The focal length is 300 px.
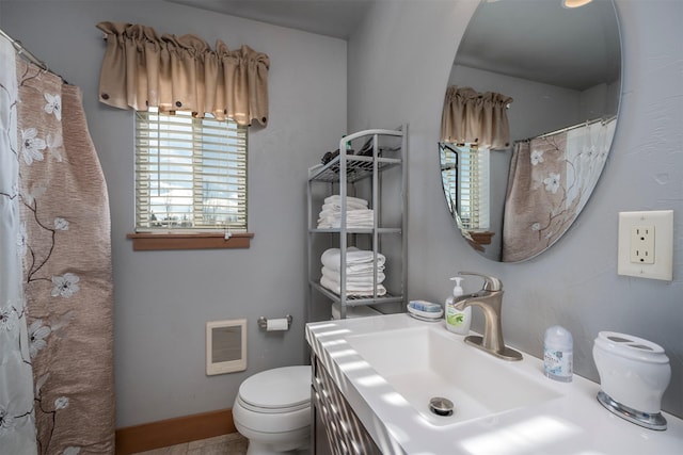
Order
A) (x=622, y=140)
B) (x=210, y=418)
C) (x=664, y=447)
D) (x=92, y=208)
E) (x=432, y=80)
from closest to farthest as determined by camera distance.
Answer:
(x=664, y=447)
(x=622, y=140)
(x=432, y=80)
(x=92, y=208)
(x=210, y=418)

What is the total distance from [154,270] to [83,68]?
1098 mm

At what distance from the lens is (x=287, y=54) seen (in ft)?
6.23

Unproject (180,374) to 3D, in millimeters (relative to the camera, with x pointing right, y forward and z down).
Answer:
(-904, 1702, 828)

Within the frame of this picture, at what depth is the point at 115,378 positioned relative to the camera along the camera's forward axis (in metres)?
1.59

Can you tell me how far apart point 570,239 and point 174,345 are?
1881 millimetres

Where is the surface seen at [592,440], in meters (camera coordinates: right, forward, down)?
(0.38, 0.45, 0.32)

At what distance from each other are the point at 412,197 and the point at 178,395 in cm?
167

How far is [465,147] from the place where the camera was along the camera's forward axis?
0.99m

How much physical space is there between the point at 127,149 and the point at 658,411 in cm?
213

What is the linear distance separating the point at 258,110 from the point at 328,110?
0.45 m

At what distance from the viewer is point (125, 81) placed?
1.59m

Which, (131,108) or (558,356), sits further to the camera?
(131,108)

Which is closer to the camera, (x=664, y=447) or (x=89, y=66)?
(x=664, y=447)

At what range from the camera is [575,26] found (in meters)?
0.69

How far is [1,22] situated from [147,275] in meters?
1.38

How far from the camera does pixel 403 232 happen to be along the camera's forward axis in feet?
4.33

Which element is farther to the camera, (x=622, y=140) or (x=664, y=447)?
(x=622, y=140)

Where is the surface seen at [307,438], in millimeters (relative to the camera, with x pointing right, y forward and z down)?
(-146, 1312, 916)

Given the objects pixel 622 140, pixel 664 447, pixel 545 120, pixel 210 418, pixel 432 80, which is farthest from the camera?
pixel 210 418

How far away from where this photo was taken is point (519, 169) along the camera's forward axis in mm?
806

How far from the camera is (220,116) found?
1.73m

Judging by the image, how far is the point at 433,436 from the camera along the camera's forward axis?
1.52 ft
